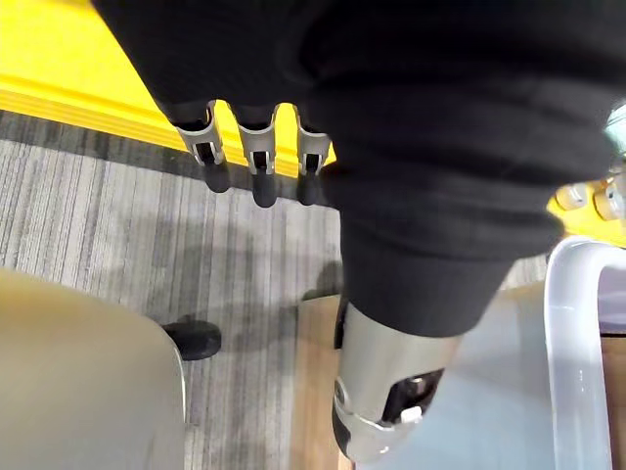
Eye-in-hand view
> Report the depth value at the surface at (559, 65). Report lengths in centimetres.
Roughly 4.4 cm.
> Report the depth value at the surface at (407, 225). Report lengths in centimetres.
Roughly 6.1 cm.
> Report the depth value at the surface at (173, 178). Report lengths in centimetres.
Roughly 58.0 cm.
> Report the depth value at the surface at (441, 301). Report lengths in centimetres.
Roughly 6.6 cm.
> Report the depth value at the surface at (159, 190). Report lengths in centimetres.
Roughly 56.6 cm.
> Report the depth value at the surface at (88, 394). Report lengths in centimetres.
Roughly 11.3 cm.
